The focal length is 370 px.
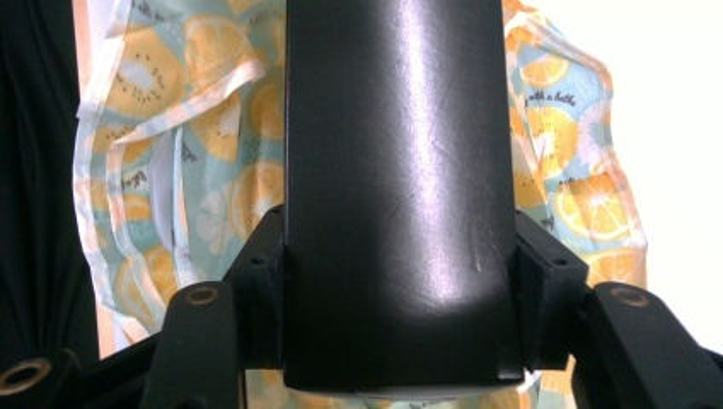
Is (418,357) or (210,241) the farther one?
(210,241)

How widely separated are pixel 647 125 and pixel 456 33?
0.869 feet

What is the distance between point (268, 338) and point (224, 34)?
133 millimetres

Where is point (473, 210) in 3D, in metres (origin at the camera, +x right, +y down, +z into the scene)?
(0.025, 0.001, 0.084)

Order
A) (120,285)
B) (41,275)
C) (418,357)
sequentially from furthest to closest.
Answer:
1. (41,275)
2. (120,285)
3. (418,357)

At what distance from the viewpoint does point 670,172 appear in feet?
0.895

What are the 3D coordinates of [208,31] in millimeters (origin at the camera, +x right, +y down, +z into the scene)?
(-63, -72, 153)

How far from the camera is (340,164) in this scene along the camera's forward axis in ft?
0.279

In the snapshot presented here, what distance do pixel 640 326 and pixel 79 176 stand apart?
22.2 cm

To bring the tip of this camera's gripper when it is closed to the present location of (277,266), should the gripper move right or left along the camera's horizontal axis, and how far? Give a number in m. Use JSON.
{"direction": "left", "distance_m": 0.026}

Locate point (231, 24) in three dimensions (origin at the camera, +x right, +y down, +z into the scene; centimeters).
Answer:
(-5.6, -7.7, 15.8)

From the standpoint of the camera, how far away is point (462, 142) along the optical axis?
86 mm

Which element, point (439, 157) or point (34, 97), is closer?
point (439, 157)

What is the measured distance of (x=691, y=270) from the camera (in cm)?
26.9

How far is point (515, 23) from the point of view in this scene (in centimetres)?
20.1

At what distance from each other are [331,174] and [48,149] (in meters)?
0.308

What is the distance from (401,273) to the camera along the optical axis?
8.1cm

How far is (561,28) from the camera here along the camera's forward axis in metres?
0.270

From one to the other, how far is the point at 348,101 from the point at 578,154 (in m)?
0.191

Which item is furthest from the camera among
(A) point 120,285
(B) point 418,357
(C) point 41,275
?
(C) point 41,275

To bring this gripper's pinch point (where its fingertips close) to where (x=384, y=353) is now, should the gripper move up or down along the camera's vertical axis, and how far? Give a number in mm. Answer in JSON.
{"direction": "down", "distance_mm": 26}

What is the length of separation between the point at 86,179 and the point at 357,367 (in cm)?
17.5

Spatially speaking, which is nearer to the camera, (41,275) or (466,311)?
(466,311)

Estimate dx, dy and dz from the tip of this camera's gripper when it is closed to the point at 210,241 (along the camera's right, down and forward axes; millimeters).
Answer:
(-85, 12, 75)

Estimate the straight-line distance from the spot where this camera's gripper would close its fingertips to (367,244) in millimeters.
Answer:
31

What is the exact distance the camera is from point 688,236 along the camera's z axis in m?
0.271

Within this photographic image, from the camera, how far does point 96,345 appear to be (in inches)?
10.47
